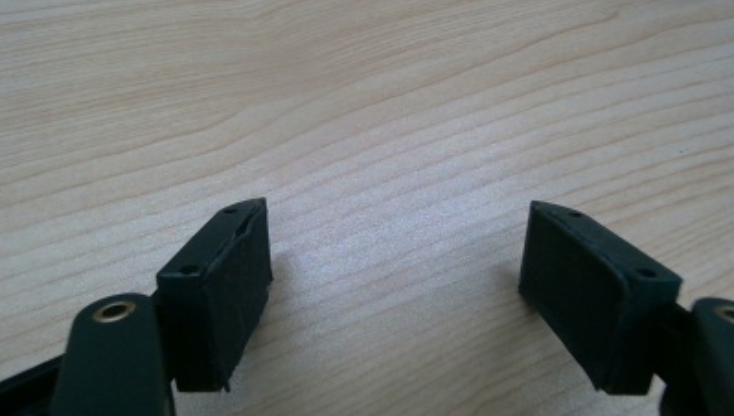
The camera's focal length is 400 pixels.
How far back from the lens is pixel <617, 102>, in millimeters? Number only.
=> 142
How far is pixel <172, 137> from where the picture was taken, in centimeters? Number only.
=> 13.0
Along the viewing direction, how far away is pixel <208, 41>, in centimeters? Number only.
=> 15.2
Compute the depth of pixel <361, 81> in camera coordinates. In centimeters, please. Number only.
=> 14.4
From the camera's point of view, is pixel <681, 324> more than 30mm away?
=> Yes.
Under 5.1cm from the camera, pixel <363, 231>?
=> No.
